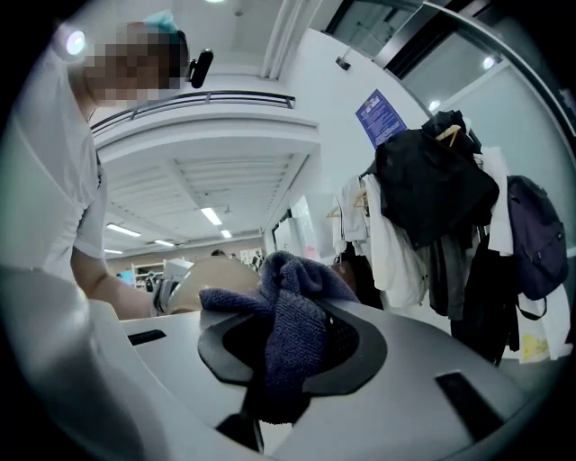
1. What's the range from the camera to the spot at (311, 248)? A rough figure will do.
Approximately 130 cm
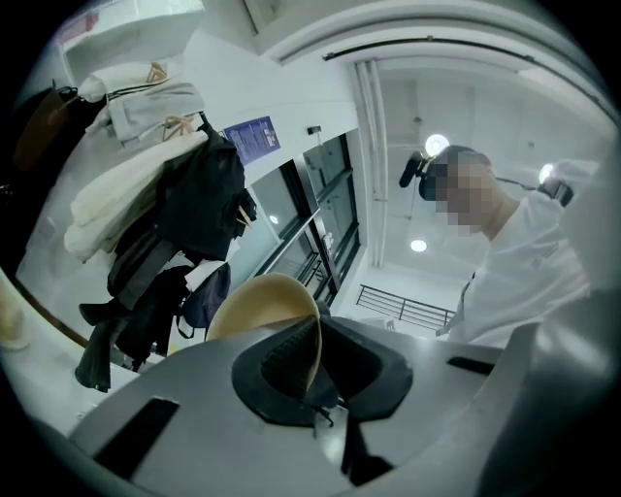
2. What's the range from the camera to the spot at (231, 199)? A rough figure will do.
Approximately 63 cm
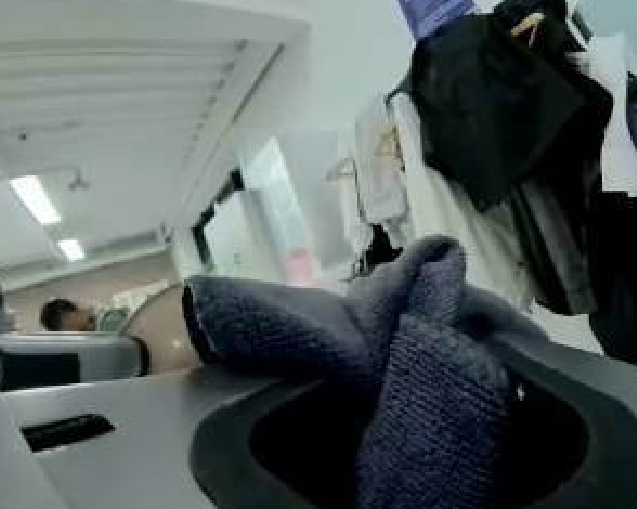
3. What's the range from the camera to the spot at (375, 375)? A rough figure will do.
Approximately 10 cm
